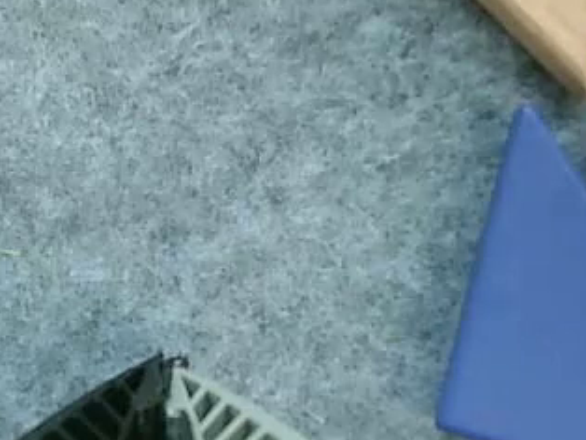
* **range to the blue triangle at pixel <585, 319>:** 119 mm
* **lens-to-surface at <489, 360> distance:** 119 mm
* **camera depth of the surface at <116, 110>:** 140 mm
